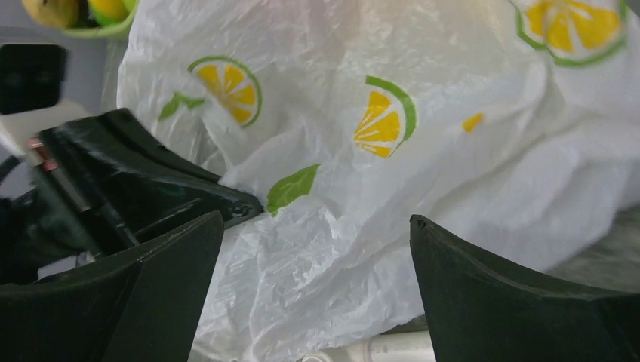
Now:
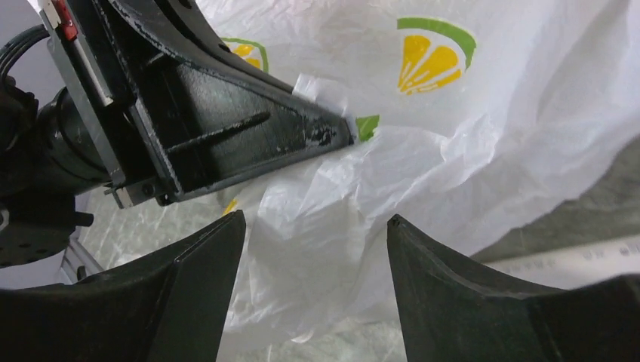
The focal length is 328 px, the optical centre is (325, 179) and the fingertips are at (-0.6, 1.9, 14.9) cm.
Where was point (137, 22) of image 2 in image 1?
[99, 153]
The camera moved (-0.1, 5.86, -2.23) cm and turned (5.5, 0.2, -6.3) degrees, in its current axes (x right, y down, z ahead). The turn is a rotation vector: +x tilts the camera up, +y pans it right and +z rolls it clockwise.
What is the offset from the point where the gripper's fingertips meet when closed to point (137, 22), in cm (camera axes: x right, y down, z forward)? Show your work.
Same point in image 1: (99, 153)
Lens distortion: small
With the camera's turn undone = (99, 153) rotated by (-5.5, -0.2, 6.3) degrees = (101, 160)
Shift in y = 160 - 22 = 138 px
Pixels from centre = 160 - 179 = -19 px
Depth = (focal length × move down - pixels from centre × move ahead) / shift = (328 × 5.86 - (-19) × (-2.23)) / 138 = (1922.08 - 42.37) / 138 = 1879.71 / 138 = 13.6 cm
Right of the camera = (x - centre x) × depth / focal length = (137 - 325) × 13.6 / 328 = -7.8 cm
Down from the camera = (y - centre y) × depth / focal length = (22 - 179) × 13.6 / 328 = -6.5 cm
From the fingertips = (right, down, depth) - fingertips = (-7.8, -6.5, 13.6) - (-0.6, 1.9, 14.9) = (-7.2, -8.4, -1.3) cm
Would the fingertips close on that exact spot? no
